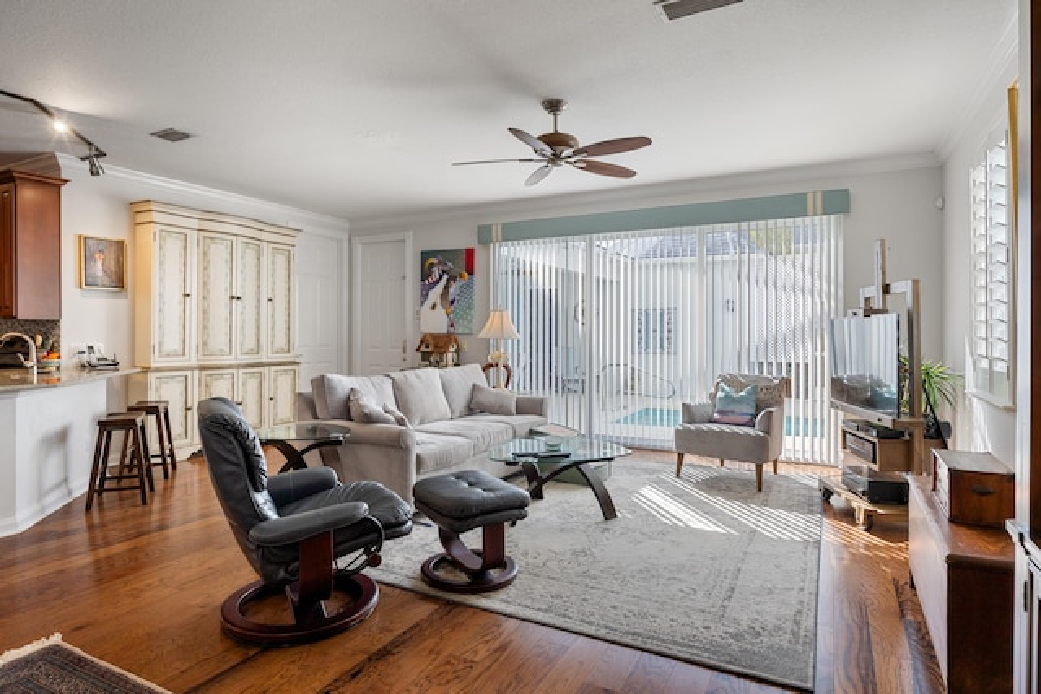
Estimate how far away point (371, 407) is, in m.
4.05
